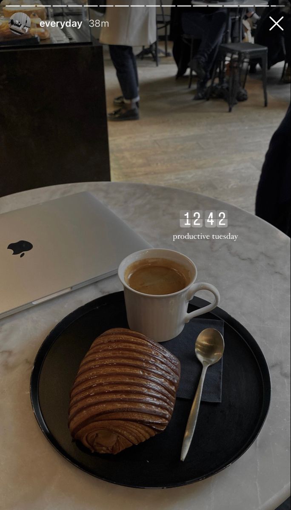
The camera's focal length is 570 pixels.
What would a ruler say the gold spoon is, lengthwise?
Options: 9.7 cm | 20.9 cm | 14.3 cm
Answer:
14.3 cm
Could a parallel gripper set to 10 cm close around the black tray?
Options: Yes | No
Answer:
No
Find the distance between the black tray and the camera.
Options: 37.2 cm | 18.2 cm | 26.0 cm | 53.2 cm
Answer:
53.2 cm
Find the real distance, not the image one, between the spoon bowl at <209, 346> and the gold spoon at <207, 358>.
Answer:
1.5 cm
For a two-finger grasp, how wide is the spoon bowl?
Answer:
3.1 cm
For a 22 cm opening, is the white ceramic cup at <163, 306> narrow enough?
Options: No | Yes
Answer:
Yes
